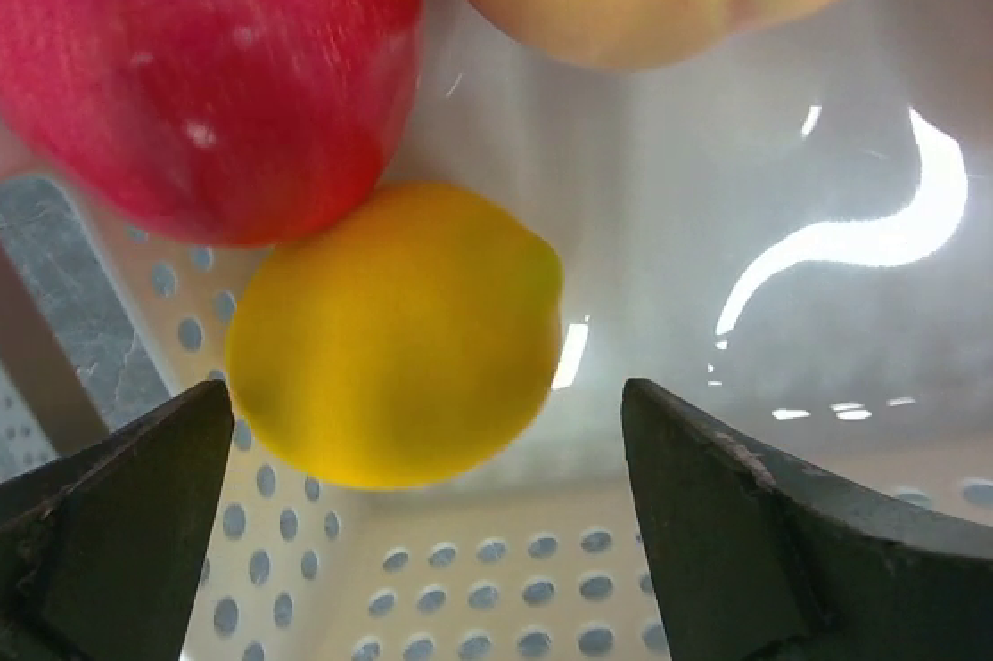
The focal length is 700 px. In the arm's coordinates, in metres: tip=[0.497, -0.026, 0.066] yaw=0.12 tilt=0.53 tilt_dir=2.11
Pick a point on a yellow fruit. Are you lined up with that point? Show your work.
Yellow fruit: pixel (396, 335)
Where the gripper would land: (422, 389)
Gap right in the image ≈ -0.001 m
Gap up in the image ≈ 0.020 m
Image right, in the arm's axes = (cos(yaw), sin(yaw)) = (cos(0.12), sin(0.12)) = (0.993, 0.120)
Image up, in the arm's axes = (-sin(yaw), cos(yaw)) = (-0.120, 0.993)
Move = gap right × image right + gap up × image up = -0.001 × (0.993, 0.120) + 0.020 × (-0.120, 0.993) = (-0.003, 0.020) m
New position = tip + move = (0.497, -0.026) + (-0.003, 0.020) = (0.494, -0.006) m
Length of the move = √((-0.003)² + 0.020²) = 0.02022 m
Lined up (within 0.02 m)? 0.02022 ≥ 0.02, so no
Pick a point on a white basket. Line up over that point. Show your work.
White basket: pixel (674, 184)
Where the gripper would land: (422, 389)
Gap right in the image ≈ 0.051 m
Gap up in the image ≈ 0.037 m
Image right, in the arm's axes = (cos(yaw), sin(yaw)) = (cos(0.12), sin(0.12)) = (0.993, 0.120)
Image up, in the arm's axes = (-sin(yaw), cos(yaw)) = (-0.120, 0.993)
Move = gap right × image right + gap up × image up = 0.051 × (0.993, 0.120) + 0.037 × (-0.120, 0.993) = (0.046, 0.043) m
New position = tip + move = (0.497, -0.026) + (0.046, 0.043) = (0.543, 0.017) m
Length of the move = √(0.046² + 0.043²) = 0.063 m
Already lined up (within 0.02 m)? 0.063 ≥ 0.02, so no
